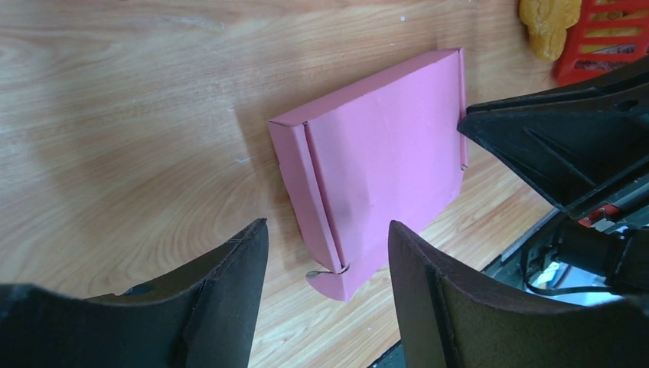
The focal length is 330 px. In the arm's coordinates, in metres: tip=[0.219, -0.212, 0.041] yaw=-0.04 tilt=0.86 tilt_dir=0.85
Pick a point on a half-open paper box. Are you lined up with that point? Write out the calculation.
Half-open paper box: at (370, 145)
Going straight down, the gripper lands at: (317, 220)
Offset right in the picture ~ 0.030 m
Offset up in the picture ~ 0.033 m
Picture right, in the arm's axes = (cos(yaw), sin(yaw)) = (cos(-0.04), sin(-0.04)) = (0.999, -0.040)
Picture up, in the arm's axes = (-sin(yaw), cos(yaw)) = (0.040, 0.999)
Move = offset right * picture right + offset up * picture up = 0.030 * (0.999, -0.040) + 0.033 * (0.040, 0.999) = (0.031, 0.032) m
Goal = tip + move = (0.219, -0.212) + (0.031, 0.032) = (0.250, -0.180) m
Distance to move = sqrt(0.031**2 + 0.032**2) = 0.045 m
Lined up (within 0.02 m)? 0.045 >= 0.02, so no
